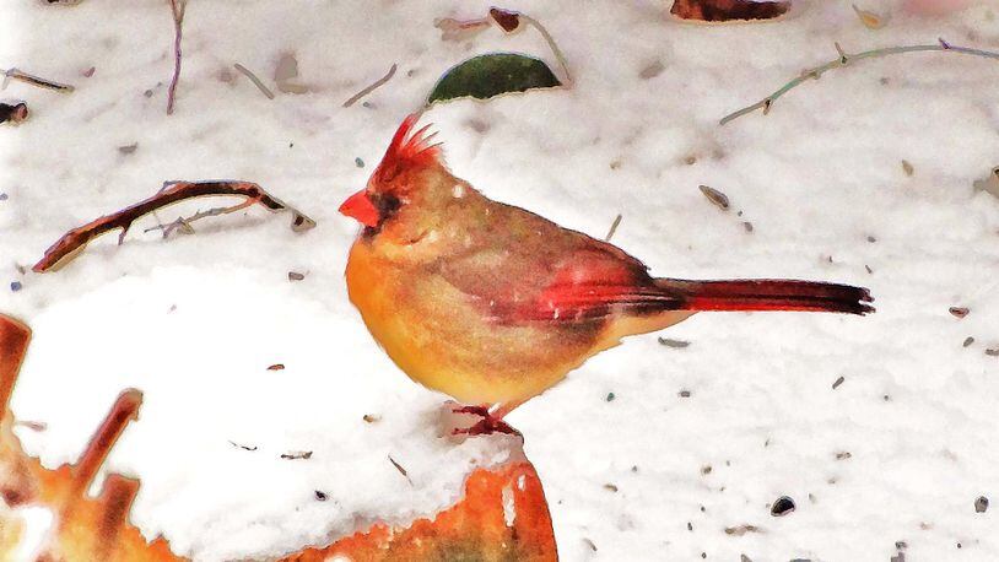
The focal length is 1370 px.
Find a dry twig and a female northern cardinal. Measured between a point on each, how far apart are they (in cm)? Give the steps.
Dry twig: pixel (162, 201), depth ≈ 55.0 cm
Female northern cardinal: pixel (513, 285), depth ≈ 50.0 cm
Offset in the image plane ≈ 14.4 cm
Depth offset = 55.0 - 50.0 = 5.0 cm
Straight-line distance = √(offset in the image plane² + depth offset²) = √(14.4² + 5.0²) = 15.2 cm
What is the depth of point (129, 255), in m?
0.547
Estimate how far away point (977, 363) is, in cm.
53.6
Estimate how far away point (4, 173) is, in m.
0.556
